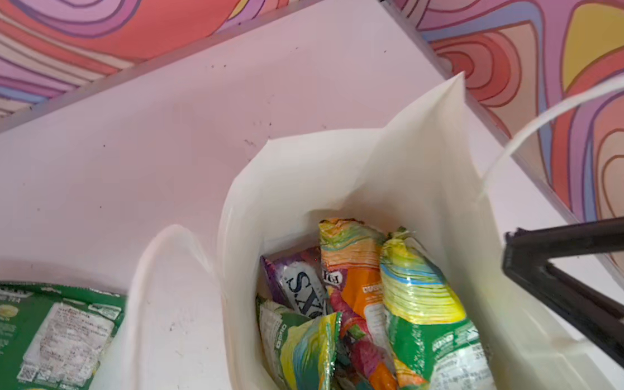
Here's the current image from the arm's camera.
i need the depth for pixel [89, 354]
Along the camera's viewing axis, pixel [89, 354] is 0.331 m out.
Please report the distance between the lens and pixel [163, 134].
The distance from the camera to pixel [163, 134] comes out to 0.479 m.
I want to know how far pixel [613, 170] is from the camera.
Relative to the camera, pixel [613, 170] sits at a depth of 0.493 m.
i need the depth for pixel [37, 26]
Pixel [37, 26] appears at a camera distance of 0.441 m.
Depth of pixel [280, 25] from the viewer?
The range from the camera to pixel [280, 25] is 0.588 m.
Pixel [47, 94]: less than 1 m from camera? Answer yes or no.
yes
Quick one: depth of pixel [306, 67]?
From where the picture was taken, pixel [306, 67] is about 0.558 m away.
